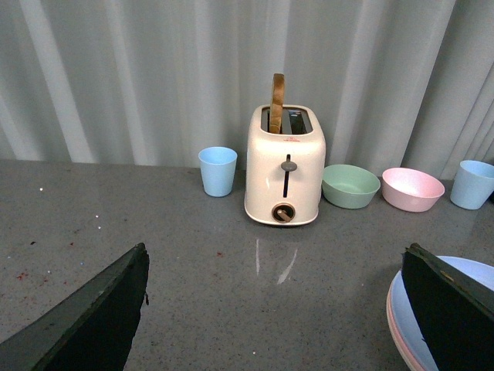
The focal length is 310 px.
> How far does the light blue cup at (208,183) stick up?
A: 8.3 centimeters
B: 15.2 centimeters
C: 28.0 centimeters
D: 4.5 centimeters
A
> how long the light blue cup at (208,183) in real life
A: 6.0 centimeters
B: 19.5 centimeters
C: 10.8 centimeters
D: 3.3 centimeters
C
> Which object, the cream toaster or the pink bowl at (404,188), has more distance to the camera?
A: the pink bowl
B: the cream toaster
A
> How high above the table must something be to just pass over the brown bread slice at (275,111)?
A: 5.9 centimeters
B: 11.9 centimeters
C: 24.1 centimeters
C
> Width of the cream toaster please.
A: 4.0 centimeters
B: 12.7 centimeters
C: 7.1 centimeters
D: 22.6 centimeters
B
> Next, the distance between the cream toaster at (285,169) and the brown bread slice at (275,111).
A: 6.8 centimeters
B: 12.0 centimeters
B
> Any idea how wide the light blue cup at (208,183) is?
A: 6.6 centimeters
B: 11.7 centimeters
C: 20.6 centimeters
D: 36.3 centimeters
A
